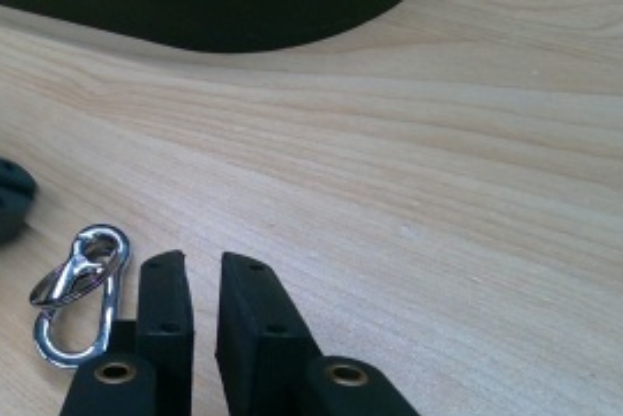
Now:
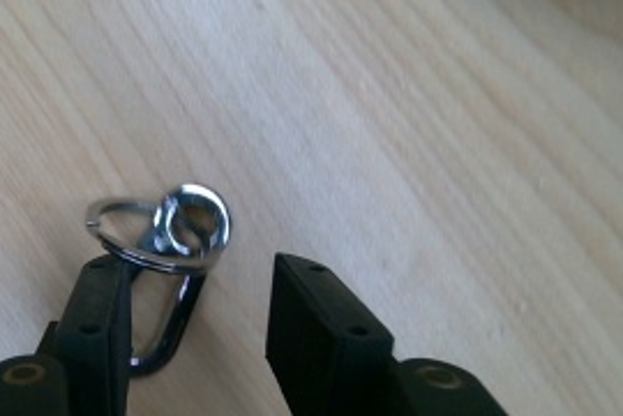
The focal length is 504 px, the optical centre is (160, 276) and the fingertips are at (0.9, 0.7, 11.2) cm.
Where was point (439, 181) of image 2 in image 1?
[284, 162]
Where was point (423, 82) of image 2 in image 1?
[242, 121]
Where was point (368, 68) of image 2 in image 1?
[200, 132]
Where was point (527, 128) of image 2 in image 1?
[335, 109]
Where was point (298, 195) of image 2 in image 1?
[180, 211]
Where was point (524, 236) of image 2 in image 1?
[380, 162]
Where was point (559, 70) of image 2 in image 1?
[337, 76]
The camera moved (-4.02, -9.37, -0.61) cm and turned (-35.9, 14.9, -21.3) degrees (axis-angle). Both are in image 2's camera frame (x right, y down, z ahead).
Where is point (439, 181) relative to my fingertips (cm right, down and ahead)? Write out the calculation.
In image 1: (284, 162)
Lens distortion: small
Corrected for the turn = (284, 162) rotated by (35.9, -14.9, 21.3) degrees = (289, -207)
Shift in y = -207 - 181 = -388 px
Pixels from centre = -207 - 276 = -483 px
Depth = (focal length * move down - pixels from centre * move ahead) / shift = (504 * (-9.37) - (-483) * (-0.61)) / (-388) = (-4722.48 - 294.63) / (-388) = -5017.11 / (-388) = 12.9 cm
Right of the camera = (x - centre x) * depth / focal length = (439 - 160) * 12.9 / 504 = 7.1 cm
Down from the camera = (y - centre y) * depth / focal length = (181 - 276) * 12.9 / 504 = -2.4 cm
Offset = (right, down, depth) - fingertips = (7.1, -2.4, 12.9) - (0.9, 0.7, 11.2) = (6.2, -3.1, 1.7) cm
Would the fingertips close on that exact spot? no
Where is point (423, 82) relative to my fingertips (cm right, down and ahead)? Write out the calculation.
In image 1: (242, 121)
Lens distortion: small
Corrected for the turn = (242, 121) rotated by (35.9, -14.9, 21.3) degrees = (271, -319)
Shift in y = -319 - 82 = -401 px
Pixels from centre = -319 - 276 = -595 px
Depth = (focal length * move down - pixels from centre * move ahead) / shift = (504 * (-9.37) - (-595) * (-0.61)) / (-401) = (-4722.48 - 362.95) / (-401) = -5085.43 / (-401) = 12.7 cm
Right of the camera = (x - centre x) * depth / focal length = (423 - 160) * 12.7 / 504 = 6.6 cm
Down from the camera = (y - centre y) * depth / focal length = (82 - 276) * 12.7 / 504 = -4.9 cm
Offset = (right, down, depth) - fingertips = (6.6, -4.9, 12.7) - (0.9, 0.7, 11.2) = (5.7, -5.6, 1.5) cm
Would the fingertips close on that exact spot? no
